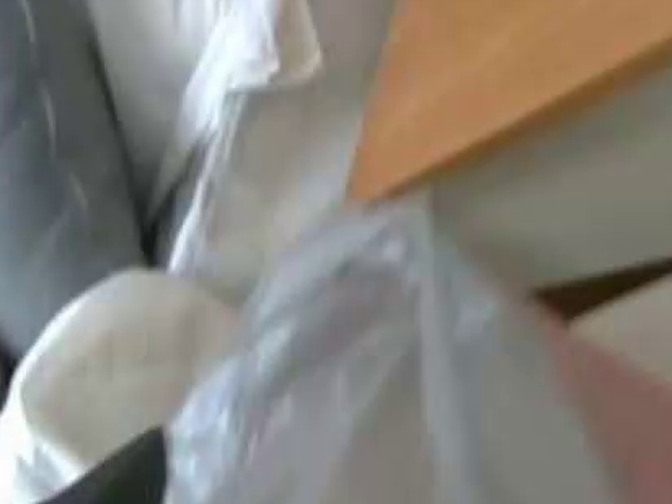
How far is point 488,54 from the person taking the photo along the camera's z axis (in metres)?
0.488

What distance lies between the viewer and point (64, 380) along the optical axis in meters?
0.500

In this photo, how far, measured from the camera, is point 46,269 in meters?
0.730

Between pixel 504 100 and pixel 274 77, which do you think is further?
pixel 274 77

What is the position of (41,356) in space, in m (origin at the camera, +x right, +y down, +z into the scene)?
(-0.187, 0.051, 0.512)

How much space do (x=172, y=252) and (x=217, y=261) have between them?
0.329 ft

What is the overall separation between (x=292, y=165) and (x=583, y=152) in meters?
0.298

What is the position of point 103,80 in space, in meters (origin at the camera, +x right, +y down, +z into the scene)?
(-0.220, -0.120, 0.786)

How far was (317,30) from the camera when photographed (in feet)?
2.371

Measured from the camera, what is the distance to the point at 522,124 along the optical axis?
430mm

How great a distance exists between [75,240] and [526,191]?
15.86 inches

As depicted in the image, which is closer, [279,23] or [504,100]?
[504,100]

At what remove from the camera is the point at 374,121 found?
632 mm

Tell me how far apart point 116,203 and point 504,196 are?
379mm

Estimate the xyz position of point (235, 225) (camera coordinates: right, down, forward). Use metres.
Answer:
(-0.083, -0.015, 0.680)

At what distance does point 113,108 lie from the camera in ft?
2.605

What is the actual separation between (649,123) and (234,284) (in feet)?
1.180

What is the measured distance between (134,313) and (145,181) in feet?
0.919

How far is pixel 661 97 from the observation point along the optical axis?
15.78 inches

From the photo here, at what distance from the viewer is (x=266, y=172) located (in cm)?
69.5
